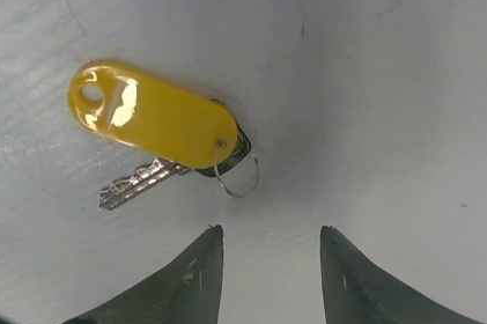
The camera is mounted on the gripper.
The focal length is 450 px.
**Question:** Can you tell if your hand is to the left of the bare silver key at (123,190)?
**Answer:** no

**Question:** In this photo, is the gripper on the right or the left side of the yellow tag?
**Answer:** right

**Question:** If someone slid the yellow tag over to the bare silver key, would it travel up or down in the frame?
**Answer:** down

